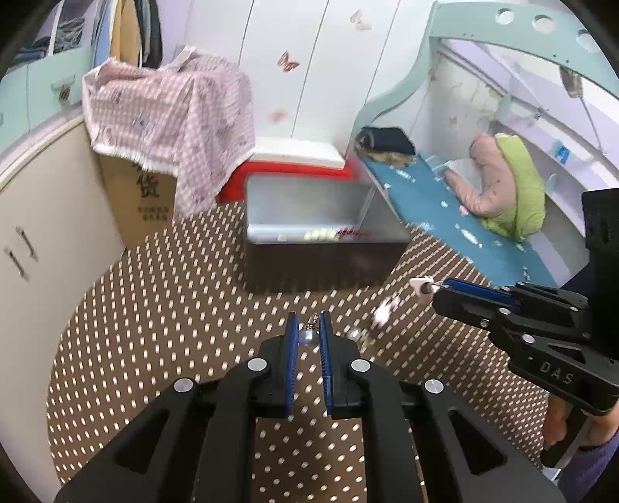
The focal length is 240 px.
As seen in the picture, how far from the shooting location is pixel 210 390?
0.068m

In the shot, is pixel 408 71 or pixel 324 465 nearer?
pixel 324 465

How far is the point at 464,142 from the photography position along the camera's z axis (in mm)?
1458

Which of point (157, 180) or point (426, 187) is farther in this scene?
point (426, 187)

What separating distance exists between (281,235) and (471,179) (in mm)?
1424

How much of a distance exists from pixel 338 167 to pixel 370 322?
1.195 meters

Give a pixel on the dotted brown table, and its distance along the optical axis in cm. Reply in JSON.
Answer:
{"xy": [163, 310], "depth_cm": 17.8}

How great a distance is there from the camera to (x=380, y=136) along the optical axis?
122.1cm

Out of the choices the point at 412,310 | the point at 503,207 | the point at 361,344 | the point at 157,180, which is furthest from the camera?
the point at 503,207

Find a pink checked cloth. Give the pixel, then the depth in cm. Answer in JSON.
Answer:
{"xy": [170, 116], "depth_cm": 51.9}

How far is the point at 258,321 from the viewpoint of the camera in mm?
195

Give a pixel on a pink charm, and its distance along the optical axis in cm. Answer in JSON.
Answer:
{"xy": [383, 312], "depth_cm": 21.7}

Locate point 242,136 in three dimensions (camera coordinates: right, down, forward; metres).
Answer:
(-0.343, -0.625, 1.060)

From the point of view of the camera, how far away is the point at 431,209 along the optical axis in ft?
3.402

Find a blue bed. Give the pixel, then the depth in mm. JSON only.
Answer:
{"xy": [445, 201], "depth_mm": 1146}

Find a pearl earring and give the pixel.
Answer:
(306, 337)

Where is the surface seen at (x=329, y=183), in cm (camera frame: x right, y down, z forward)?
(2.0, -8.0, 24.5)

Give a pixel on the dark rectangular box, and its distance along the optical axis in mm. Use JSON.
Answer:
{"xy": [321, 228], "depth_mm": 287}

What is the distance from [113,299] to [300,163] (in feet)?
3.892

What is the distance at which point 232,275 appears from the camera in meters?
0.220

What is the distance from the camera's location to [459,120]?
1324mm

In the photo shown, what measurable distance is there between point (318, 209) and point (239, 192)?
108.8 centimetres

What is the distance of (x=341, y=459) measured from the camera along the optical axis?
0.416 ft
